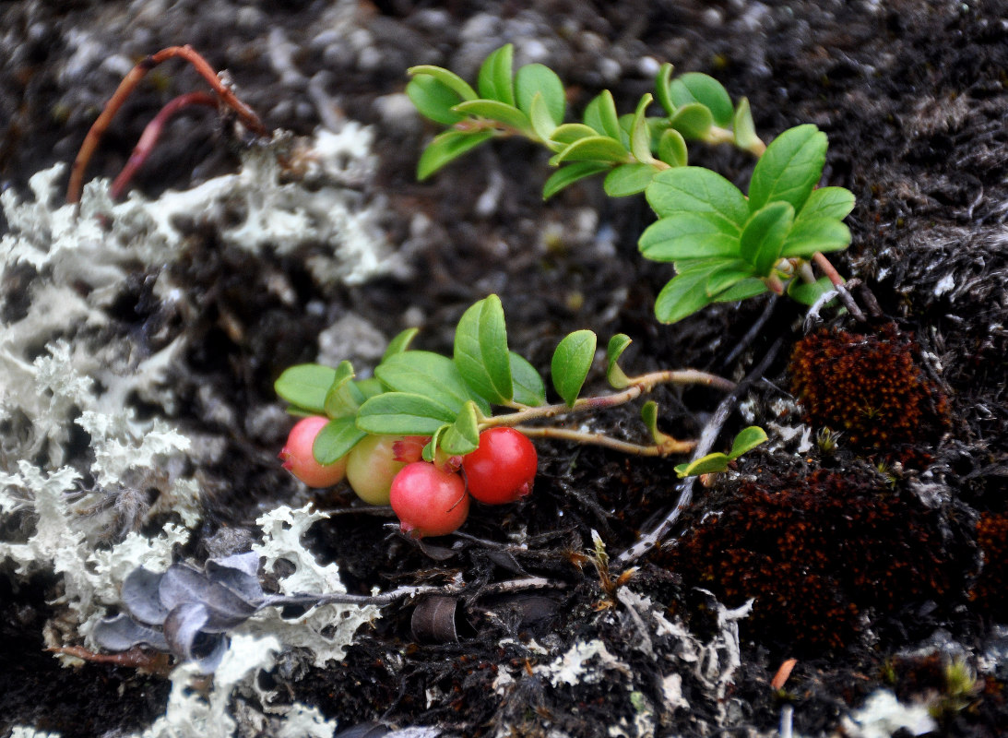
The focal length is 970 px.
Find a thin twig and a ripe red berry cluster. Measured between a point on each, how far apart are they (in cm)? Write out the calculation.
Thin twig: pixel (613, 398), depth: about 9.9 cm
Ripe red berry cluster: pixel (420, 477), depth: about 9.5 cm
Difference across the image: about 2.1 cm
Depth difference = 9.9 - 9.5 = 0.4 cm
Total distance = sqrt(difference across the image^2 + depth difference^2) = sqrt(2.1^2 + 0.4^2) = 2.1 cm
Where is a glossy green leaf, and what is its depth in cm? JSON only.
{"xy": [427, 378], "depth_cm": 9.7}
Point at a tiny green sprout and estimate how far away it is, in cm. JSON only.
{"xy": [660, 169], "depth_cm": 10.2}
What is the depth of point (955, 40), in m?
0.11
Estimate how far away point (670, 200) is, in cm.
9.3
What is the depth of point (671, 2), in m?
0.12
